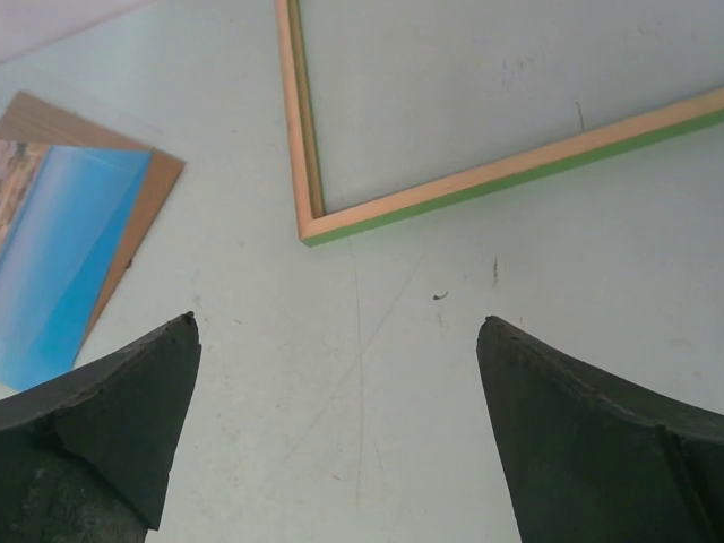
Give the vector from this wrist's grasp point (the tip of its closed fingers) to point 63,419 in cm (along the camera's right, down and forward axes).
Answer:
(-4.0, 0.6, -7.4)

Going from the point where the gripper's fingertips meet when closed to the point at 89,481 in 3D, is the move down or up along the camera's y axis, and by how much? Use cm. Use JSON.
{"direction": "down", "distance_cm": 2.0}

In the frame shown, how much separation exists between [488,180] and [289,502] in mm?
297

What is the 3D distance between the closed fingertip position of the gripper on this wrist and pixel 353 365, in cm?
25.2

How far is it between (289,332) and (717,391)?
1.006ft

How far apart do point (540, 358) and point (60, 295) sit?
58.1cm

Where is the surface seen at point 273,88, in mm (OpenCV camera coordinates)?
(-96, -196, 518)

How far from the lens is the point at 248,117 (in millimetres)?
519

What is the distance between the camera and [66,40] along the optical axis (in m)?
0.707

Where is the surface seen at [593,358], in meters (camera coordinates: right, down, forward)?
(0.155, 0.058, 0.333)

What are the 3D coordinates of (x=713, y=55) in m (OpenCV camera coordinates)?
(0.256, -0.157, 0.363)

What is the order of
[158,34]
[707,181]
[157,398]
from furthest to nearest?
1. [158,34]
2. [707,181]
3. [157,398]

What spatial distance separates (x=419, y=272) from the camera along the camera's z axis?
39.7 cm

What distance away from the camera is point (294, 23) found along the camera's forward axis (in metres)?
0.522

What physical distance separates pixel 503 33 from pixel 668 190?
0.646ft

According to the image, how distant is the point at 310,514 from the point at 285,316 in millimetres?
161

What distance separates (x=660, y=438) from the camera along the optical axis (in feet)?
0.221

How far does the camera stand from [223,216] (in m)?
0.491

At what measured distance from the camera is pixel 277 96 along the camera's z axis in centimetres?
51.2

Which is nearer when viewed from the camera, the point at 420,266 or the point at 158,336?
the point at 158,336

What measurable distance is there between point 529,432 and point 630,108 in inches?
13.75

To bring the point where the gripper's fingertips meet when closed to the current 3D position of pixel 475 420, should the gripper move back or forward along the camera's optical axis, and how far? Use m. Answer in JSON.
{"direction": "forward", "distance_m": 0.199}

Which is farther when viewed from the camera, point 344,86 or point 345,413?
point 344,86

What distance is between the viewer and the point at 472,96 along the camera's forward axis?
426mm

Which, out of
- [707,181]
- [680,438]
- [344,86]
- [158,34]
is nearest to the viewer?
[680,438]

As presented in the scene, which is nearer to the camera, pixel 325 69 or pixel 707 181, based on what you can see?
pixel 707 181

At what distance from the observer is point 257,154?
0.499m
